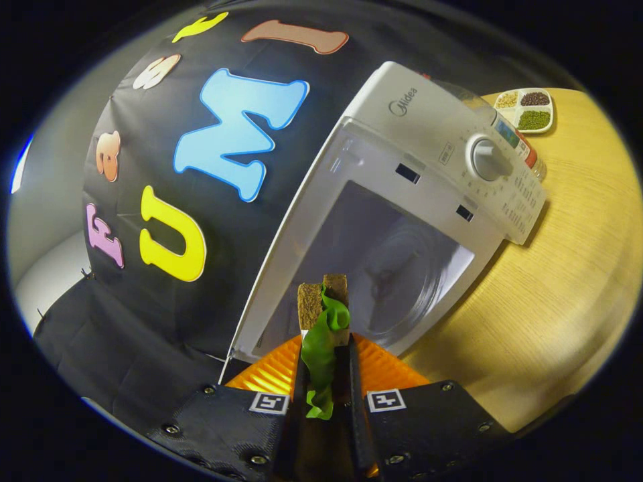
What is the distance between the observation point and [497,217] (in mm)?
154

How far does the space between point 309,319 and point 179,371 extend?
101.9cm

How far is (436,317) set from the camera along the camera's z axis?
0.23 m

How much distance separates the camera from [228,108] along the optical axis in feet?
1.34

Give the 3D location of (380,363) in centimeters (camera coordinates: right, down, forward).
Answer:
(2.9, 7.0, 9.1)

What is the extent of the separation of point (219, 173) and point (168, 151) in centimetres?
21.0

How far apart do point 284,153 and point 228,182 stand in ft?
0.54

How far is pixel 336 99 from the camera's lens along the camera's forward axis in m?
0.40

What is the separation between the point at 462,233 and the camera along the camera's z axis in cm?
17.2

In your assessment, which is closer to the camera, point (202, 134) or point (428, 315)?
point (428, 315)

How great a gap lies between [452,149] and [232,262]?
629mm

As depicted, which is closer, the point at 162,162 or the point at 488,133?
the point at 488,133

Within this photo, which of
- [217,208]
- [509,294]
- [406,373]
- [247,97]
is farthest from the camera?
[217,208]

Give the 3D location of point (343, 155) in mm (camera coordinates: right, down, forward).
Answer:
(15, -68, 141)

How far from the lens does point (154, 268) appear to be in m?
0.66

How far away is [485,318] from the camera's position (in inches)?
7.01

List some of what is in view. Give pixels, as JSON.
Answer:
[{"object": "wooden table", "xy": [563, 288]}]

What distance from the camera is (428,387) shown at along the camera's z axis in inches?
2.24
